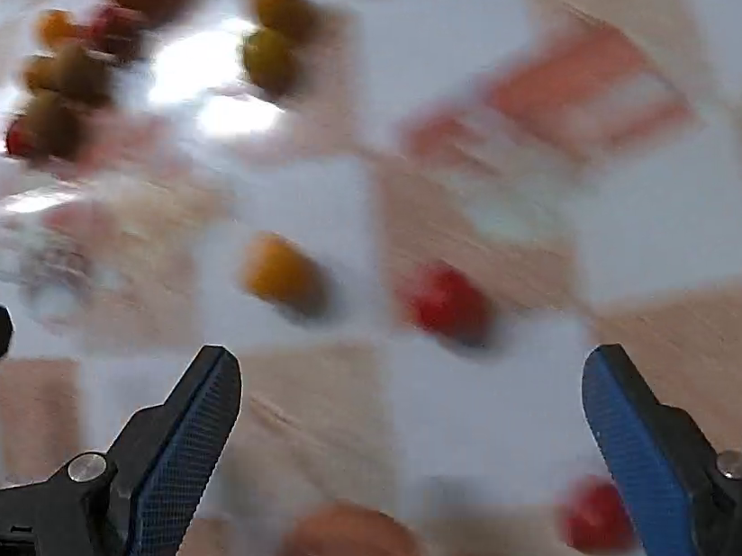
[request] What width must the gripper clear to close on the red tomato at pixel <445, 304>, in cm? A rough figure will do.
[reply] 2 cm.
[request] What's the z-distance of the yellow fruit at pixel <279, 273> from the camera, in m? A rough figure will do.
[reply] 0.17 m.
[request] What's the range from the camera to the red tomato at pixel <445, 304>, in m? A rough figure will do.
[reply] 0.16 m.
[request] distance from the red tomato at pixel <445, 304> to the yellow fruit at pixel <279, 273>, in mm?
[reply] 53 mm.
